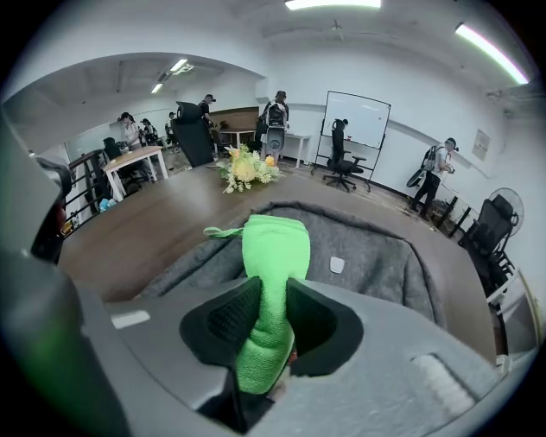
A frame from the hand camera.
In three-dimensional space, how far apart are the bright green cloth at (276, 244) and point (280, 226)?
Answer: 1.9 cm
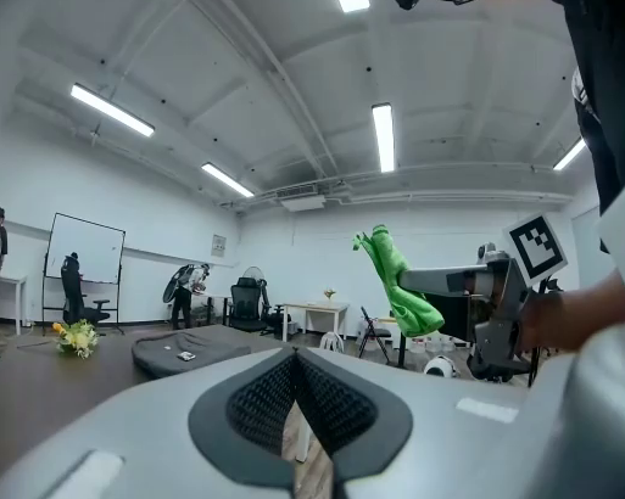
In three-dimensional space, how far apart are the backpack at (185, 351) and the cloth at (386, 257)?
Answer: 74.1 cm
